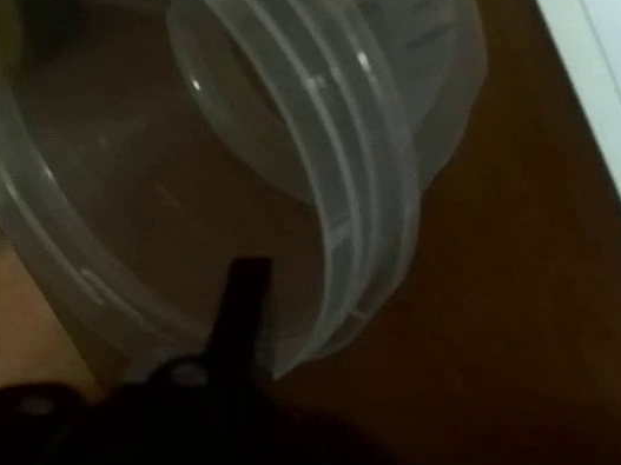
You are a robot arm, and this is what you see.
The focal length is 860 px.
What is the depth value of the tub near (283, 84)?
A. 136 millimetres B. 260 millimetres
A
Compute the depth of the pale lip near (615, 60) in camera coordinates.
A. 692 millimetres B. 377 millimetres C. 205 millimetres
C
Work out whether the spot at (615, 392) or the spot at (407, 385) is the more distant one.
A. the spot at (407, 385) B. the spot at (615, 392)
A
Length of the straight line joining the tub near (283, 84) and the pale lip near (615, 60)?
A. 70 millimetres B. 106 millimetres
B
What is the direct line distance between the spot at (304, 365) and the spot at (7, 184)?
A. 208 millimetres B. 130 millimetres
B
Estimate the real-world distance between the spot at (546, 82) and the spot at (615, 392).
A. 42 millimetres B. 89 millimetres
B
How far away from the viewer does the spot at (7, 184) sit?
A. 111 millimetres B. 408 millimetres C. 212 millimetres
C
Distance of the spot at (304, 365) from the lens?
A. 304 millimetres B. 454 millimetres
A
